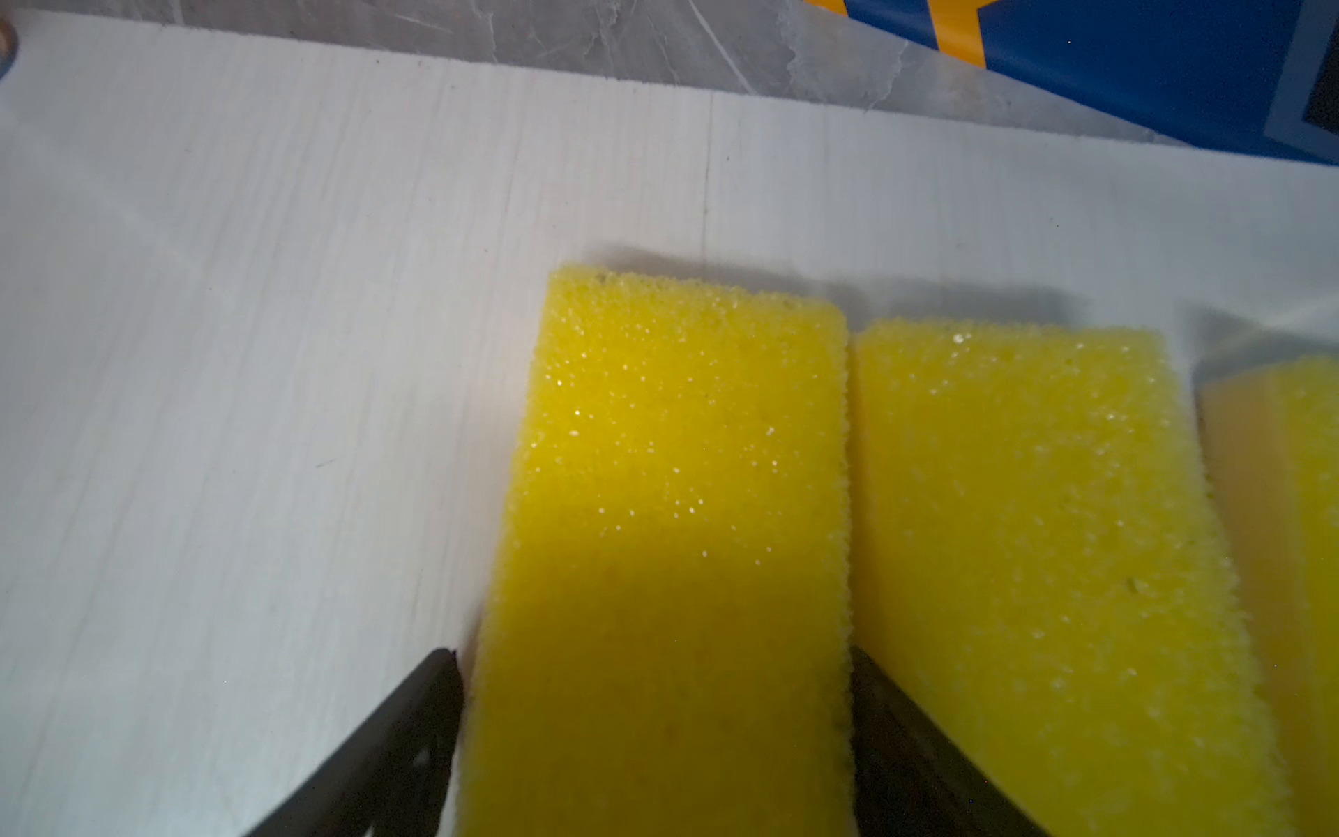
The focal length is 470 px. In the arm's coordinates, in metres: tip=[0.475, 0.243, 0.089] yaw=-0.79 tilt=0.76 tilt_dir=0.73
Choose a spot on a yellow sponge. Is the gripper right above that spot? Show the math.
Yellow sponge: pixel (667, 472)
Spot straight below the gripper: (648, 674)
Error right in the image ≈ 0.003 m
Error up in the image ≈ 0.035 m
Image right, in the arm's axes = (cos(yaw), sin(yaw)) = (cos(-0.79), sin(-0.79)) = (0.704, -0.710)
Image up, in the arm's axes = (-sin(yaw), cos(yaw)) = (0.710, 0.704)
Move = error right × image right + error up × image up = 0.003 × (0.704, -0.710) + 0.035 × (0.710, 0.704) = (0.027, 0.023) m
Goal = tip + move = (0.475, 0.243) + (0.027, 0.023) = (0.502, 0.266) m
Distance to move = √(0.027² + 0.023²) = 0.035 m
Lined up (within 0.02 m)? 0.035 ≥ 0.02, so no
